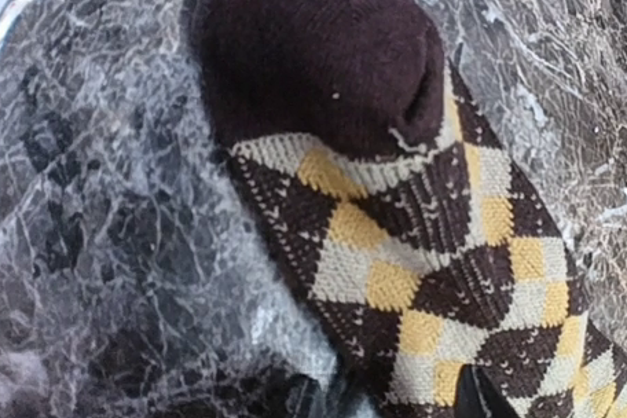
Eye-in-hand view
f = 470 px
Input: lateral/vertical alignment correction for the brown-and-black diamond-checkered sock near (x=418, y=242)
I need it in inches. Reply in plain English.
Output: Shift 0.2 inches right and 1.0 inches up.
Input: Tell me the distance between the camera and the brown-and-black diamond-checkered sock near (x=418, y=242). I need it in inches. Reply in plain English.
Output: 3.8 inches from the camera.
